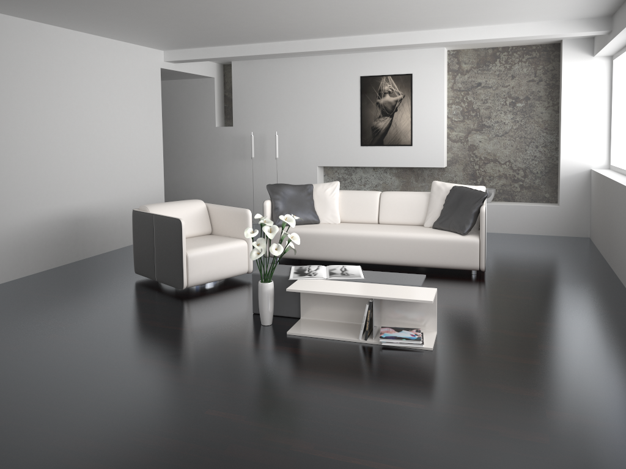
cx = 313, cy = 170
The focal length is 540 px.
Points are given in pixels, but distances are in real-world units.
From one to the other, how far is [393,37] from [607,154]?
3.09 m

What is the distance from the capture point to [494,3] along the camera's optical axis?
15.9 feet

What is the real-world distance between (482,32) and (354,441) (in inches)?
185

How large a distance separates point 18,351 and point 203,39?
4.14 meters

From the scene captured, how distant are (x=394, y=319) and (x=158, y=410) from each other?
168cm

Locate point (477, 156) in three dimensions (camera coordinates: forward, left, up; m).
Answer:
(7.49, -2.28, 0.19)

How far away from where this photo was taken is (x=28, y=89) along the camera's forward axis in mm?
5258

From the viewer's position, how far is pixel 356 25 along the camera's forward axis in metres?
5.72

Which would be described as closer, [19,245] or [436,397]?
[436,397]

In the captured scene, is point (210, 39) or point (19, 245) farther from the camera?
point (210, 39)

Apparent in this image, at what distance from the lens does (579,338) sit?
351cm

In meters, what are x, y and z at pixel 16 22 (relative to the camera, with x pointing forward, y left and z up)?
(5.12, 2.82, 1.41)

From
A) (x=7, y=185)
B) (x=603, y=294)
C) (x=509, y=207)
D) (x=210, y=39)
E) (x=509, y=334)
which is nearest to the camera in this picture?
(x=509, y=334)

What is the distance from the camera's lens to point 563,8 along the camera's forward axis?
16.6 feet

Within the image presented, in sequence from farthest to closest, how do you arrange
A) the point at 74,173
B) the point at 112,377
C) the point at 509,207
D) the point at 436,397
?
1. the point at 509,207
2. the point at 74,173
3. the point at 112,377
4. the point at 436,397

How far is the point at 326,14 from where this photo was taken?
5.20 m

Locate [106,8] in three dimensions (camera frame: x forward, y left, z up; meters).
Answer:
(4.84, 1.85, 1.45)

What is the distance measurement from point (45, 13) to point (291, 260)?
3399 mm

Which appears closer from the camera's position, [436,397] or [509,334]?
[436,397]

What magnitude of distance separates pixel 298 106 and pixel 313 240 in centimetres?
309

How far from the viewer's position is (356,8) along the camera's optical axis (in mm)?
4958

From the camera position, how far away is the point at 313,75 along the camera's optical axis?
26.1ft

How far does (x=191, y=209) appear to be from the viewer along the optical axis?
5274 millimetres
